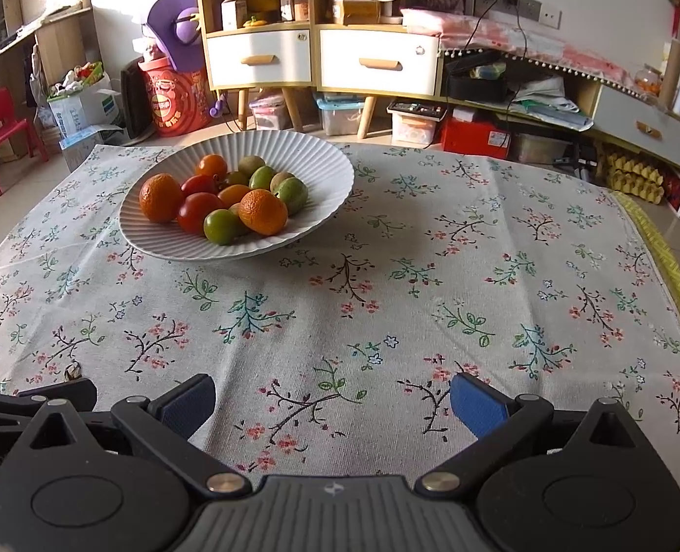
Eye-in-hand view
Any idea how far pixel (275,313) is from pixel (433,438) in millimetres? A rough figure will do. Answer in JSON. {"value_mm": 130}
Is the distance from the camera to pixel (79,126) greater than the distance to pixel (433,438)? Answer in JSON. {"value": true}
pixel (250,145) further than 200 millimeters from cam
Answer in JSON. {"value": true}
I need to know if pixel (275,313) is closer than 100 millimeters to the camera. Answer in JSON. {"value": false}
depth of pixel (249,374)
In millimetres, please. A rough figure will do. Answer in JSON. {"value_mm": 210}
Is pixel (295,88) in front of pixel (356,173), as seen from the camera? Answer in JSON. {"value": false}
